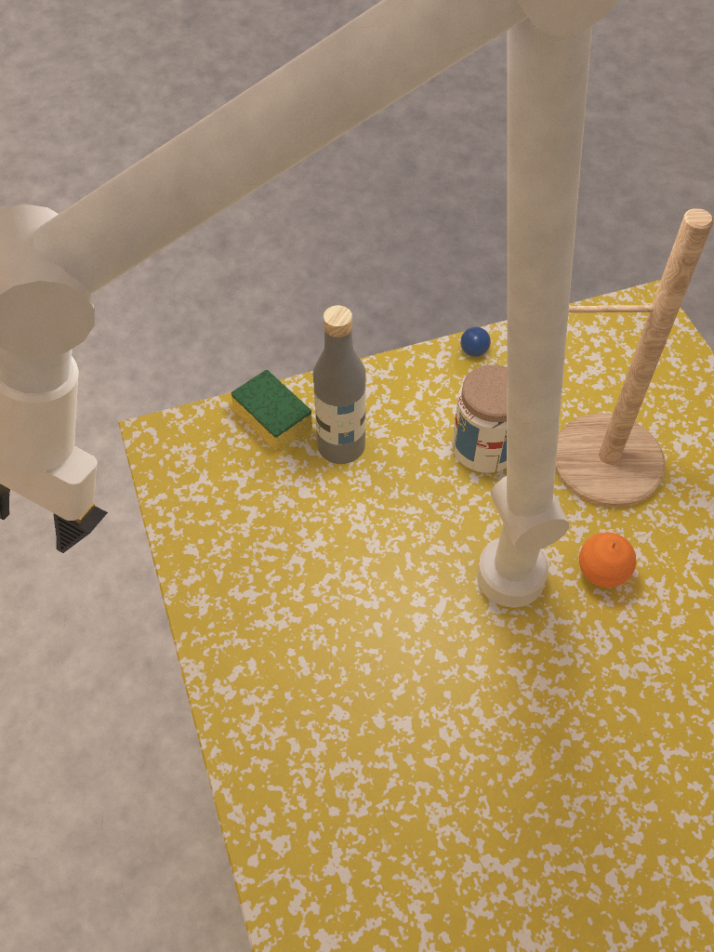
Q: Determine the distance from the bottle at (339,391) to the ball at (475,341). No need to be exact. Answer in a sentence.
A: I get 26 centimetres.
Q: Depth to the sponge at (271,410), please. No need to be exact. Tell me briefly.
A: Estimated at 118 centimetres.
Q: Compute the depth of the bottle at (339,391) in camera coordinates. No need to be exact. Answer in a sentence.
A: I'd say 107 centimetres.
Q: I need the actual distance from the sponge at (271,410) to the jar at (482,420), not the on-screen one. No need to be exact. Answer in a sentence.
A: It's about 26 centimetres.
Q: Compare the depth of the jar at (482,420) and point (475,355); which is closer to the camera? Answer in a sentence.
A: It's the jar at (482,420).
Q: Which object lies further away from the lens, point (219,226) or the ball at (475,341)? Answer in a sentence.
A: My answer is point (219,226).
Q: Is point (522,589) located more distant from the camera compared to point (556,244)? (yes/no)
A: yes
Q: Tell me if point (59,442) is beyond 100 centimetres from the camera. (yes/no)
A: no
